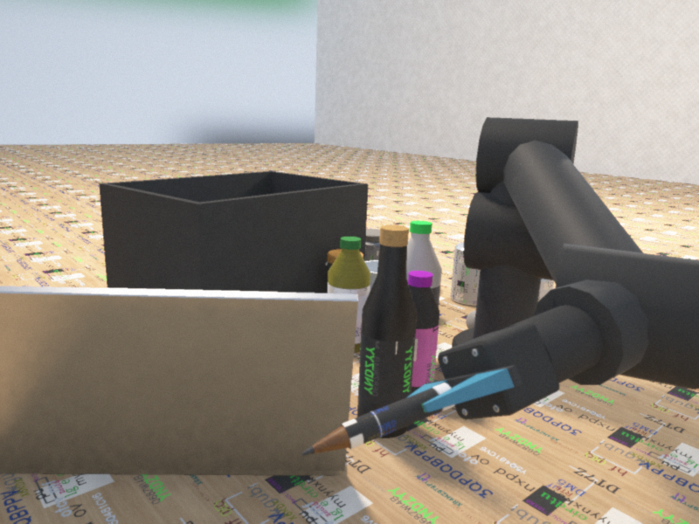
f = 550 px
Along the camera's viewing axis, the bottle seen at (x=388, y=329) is 22.7 in out.
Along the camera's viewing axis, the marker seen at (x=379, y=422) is 13.4 in out.
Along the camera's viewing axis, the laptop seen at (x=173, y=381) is 18.1 in out.
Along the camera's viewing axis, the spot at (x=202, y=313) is 16.4 in out.
